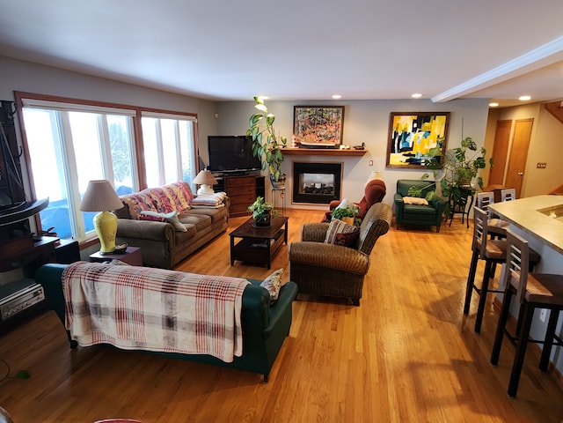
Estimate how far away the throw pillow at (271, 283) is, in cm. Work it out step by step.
Edge pixels: (260, 286), (283, 269)
True span ≈ 20.4 cm
Span in the image = sqrt((283 - 260)^2 + (286 - 269)^2) = 29 px
Focal length ≈ 310 px
Depth = focal length * true span / span in the image = 310 * 20.4 / 29 = 218.1 cm
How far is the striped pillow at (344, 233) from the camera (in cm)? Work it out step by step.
Edge pixels: (326, 230), (358, 237)
True span ≈ 33.1 cm
Span in the image = sqrt((358 - 326)^2 + (237 - 230)^2) = 33 px
Depth = focal length * true span / span in the image = 310 * 33.1 / 33 = 310.9 cm
